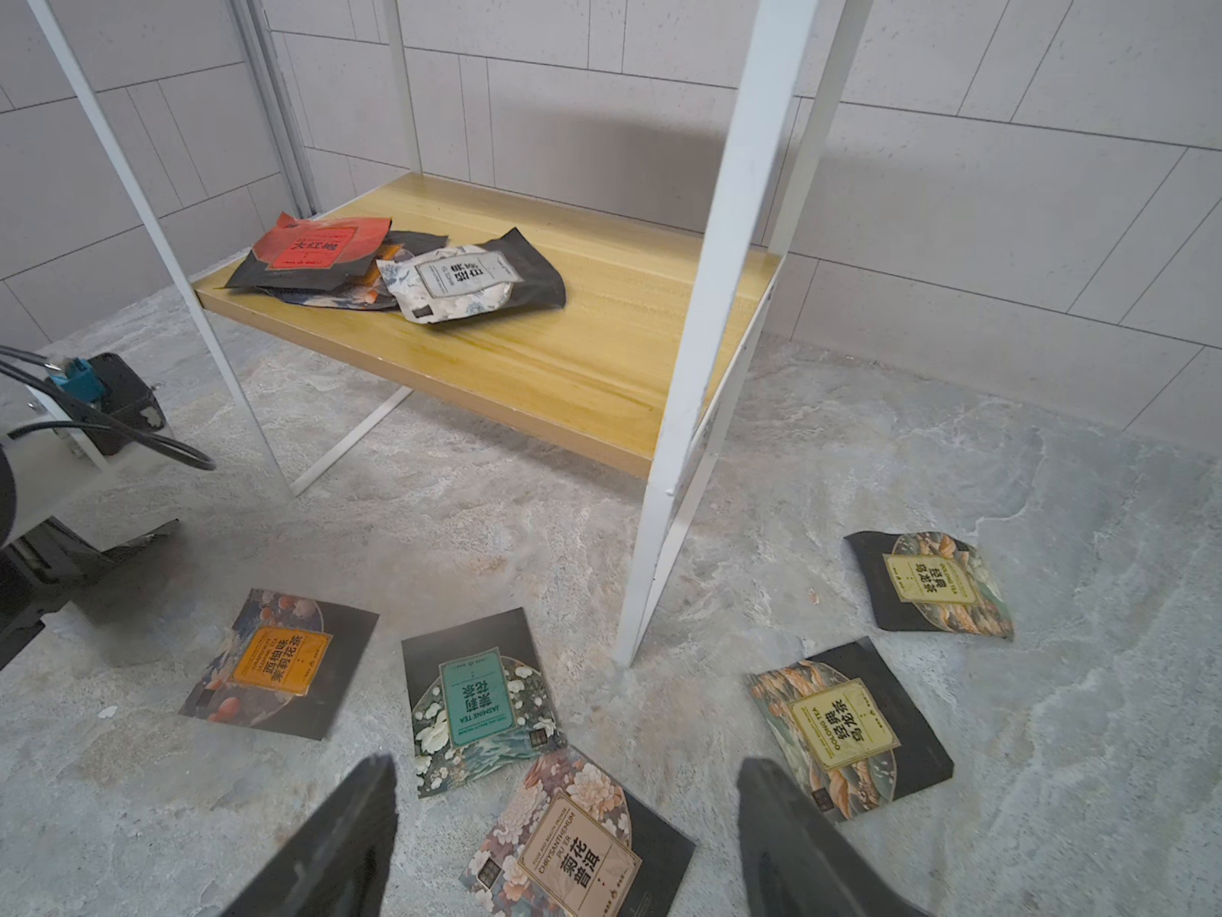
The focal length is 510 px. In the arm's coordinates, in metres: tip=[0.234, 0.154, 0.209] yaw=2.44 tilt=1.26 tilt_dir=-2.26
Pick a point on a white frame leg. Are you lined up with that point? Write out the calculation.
White frame leg: pixel (741, 150)
Spot straight below the gripper: below the picture
Gap right in the picture ≈ 0.042 m
Gap up in the picture ≈ 0.109 m
Picture right, in the arm's axes = (cos(yaw), sin(yaw)) = (cos(2.44), sin(2.44)) = (-0.764, 0.645)
Picture up, in the arm's axes = (-sin(yaw), cos(yaw)) = (-0.645, -0.764)
Move = gap right × picture right + gap up × picture up = 0.042 × (-0.764, 0.645) + 0.109 × (-0.645, -0.764) = (-0.102, -0.056) m
New position = tip + move = (0.234, 0.154) + (-0.102, -0.056) = (0.132, 0.098) m
Length of the move = √((-0.102)² + (-0.056)²) = 0.116 m
Lined up (within 0.02 m)? 0.116 ≥ 0.02, so no
